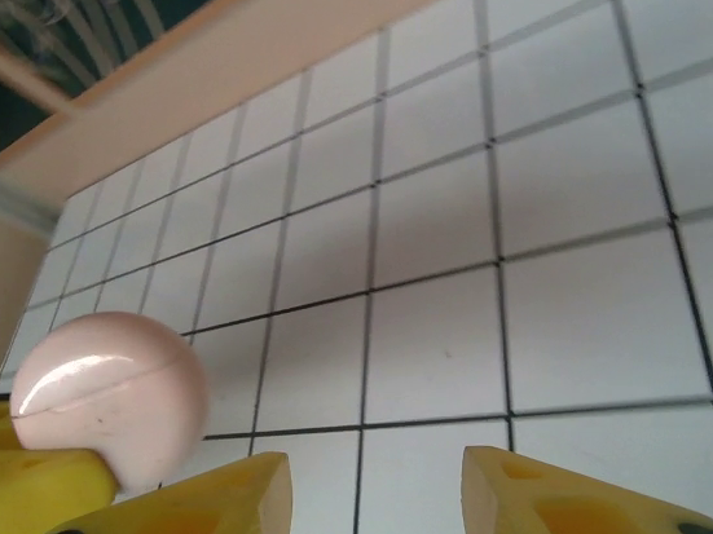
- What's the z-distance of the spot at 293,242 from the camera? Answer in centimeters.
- 45.9 centimeters
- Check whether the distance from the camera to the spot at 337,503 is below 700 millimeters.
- Yes
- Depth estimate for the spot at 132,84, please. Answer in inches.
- 24.4 inches
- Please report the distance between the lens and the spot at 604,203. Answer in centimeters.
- 30.8 centimeters
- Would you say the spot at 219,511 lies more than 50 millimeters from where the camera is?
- Yes
